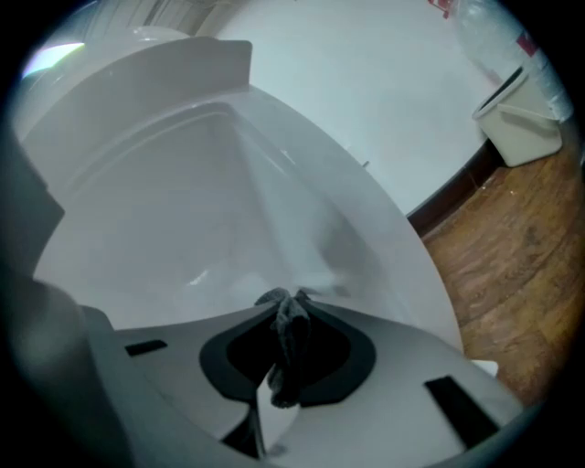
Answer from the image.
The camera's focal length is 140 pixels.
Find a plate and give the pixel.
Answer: Plate not found
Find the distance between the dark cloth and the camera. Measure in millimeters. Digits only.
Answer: 77
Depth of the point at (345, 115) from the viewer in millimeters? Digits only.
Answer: 380
